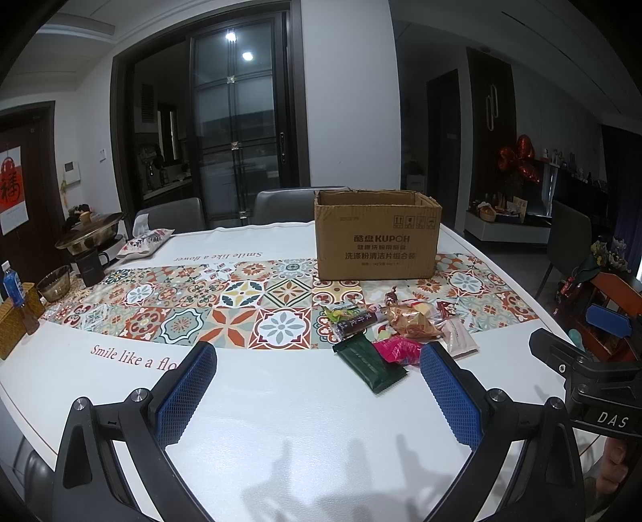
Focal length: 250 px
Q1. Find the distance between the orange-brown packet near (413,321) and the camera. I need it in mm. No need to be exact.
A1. 308 millimeters

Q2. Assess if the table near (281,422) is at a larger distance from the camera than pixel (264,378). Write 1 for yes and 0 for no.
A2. 0

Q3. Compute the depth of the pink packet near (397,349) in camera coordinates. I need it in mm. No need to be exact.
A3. 268 millimeters

